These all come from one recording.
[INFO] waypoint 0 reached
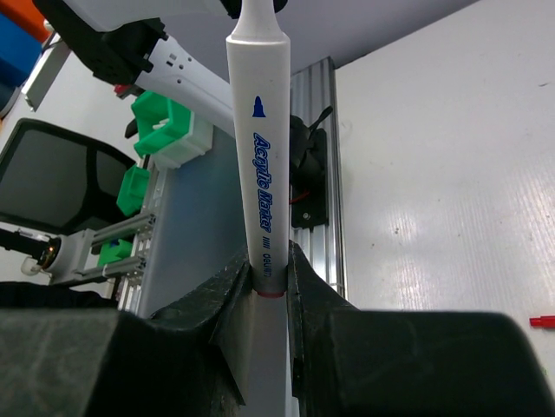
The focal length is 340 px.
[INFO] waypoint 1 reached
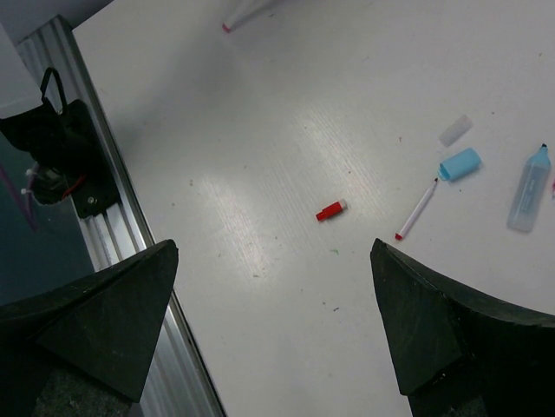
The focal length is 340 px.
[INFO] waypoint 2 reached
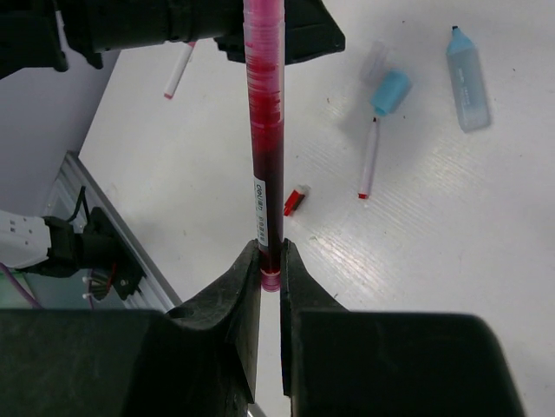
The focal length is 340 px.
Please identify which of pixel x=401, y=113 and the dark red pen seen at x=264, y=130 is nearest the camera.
The dark red pen seen at x=264, y=130.
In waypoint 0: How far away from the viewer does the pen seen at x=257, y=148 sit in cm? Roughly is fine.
8 centimetres.
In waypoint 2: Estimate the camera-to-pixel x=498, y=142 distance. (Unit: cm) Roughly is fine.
30 centimetres.
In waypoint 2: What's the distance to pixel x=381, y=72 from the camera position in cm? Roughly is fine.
37 centimetres.
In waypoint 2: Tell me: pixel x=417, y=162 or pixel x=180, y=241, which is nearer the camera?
Pixel x=417, y=162.
